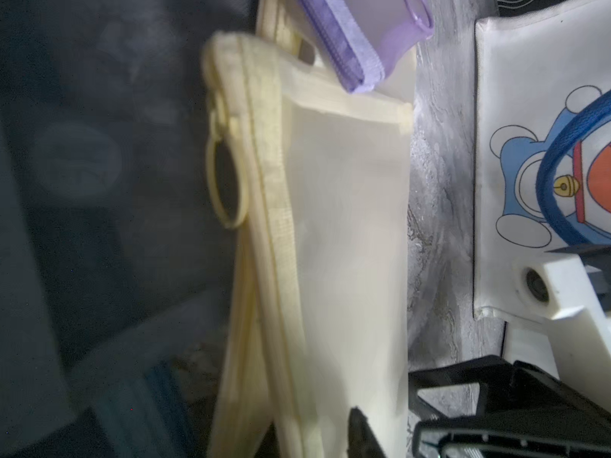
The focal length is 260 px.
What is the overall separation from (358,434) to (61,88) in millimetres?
115

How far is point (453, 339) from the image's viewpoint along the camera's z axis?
258 millimetres

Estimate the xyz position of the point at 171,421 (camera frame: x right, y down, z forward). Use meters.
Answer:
(-0.040, 0.054, 0.082)

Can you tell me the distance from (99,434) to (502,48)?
0.329m

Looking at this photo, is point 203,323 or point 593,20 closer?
point 203,323

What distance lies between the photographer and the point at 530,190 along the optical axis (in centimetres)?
21.8

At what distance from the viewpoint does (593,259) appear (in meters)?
0.133

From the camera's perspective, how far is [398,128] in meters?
0.132

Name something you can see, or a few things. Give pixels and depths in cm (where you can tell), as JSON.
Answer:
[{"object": "zip ring", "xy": [225, 182]}, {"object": "purple pouch", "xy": [361, 48], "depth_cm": 7.1}]

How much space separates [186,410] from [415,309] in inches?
6.48

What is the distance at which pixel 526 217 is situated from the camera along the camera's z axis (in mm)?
225

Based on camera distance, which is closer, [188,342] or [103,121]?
[103,121]

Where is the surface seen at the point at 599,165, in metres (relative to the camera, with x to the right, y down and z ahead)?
(0.235, -0.047, 0.185)

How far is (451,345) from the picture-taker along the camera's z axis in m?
0.256

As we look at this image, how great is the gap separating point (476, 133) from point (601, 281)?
0.152m

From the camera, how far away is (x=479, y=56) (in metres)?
0.209

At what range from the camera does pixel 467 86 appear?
19.9 cm

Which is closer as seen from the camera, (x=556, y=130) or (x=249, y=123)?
(x=249, y=123)
